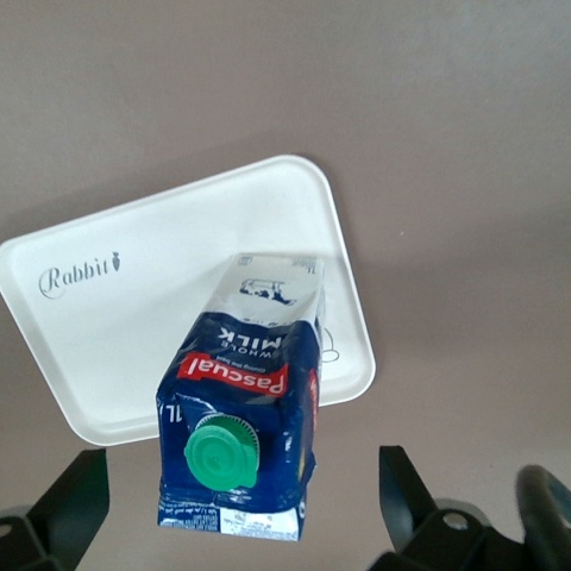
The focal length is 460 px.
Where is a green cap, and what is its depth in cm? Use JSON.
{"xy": [221, 446], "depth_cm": 19.8}
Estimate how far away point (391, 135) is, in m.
0.34
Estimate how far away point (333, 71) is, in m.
0.33
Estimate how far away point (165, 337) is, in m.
0.42
